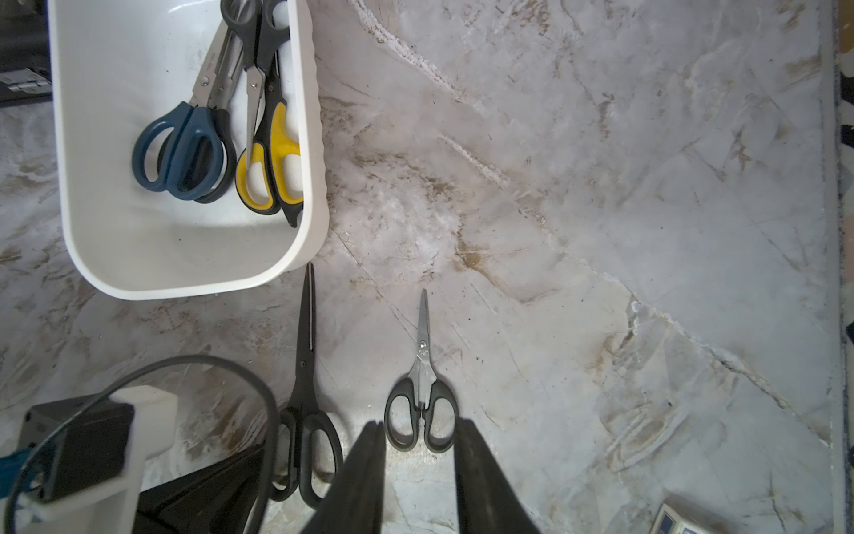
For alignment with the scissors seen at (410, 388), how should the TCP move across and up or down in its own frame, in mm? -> left by 10 mm / down by 102 mm
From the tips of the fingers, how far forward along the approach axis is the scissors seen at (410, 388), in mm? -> 112 mm
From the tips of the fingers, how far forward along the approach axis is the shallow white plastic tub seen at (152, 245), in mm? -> 154 mm
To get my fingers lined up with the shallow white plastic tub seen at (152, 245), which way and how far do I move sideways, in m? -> left by 0.214 m
